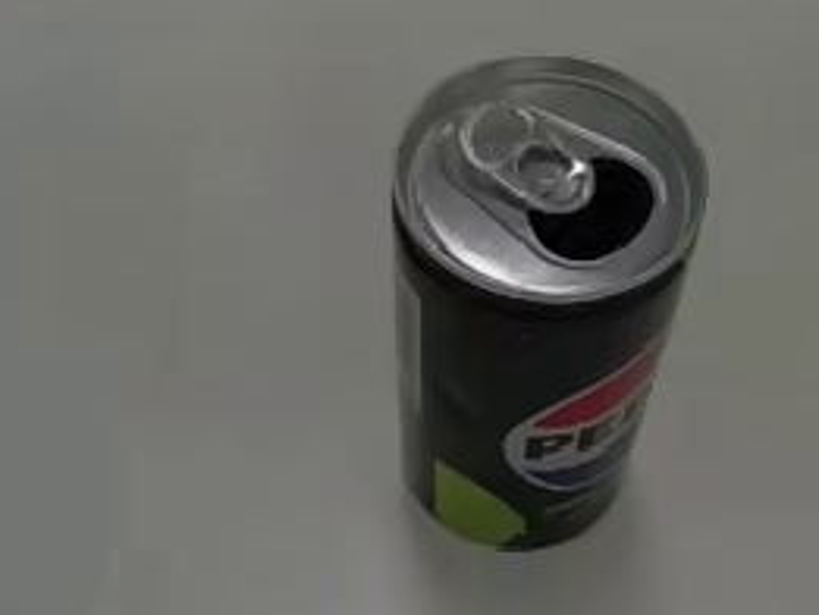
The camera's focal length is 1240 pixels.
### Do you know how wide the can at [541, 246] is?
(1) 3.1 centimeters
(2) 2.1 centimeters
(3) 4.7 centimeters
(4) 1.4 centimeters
(3) 4.7 centimeters

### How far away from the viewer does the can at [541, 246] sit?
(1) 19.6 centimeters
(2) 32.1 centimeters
(1) 19.6 centimeters

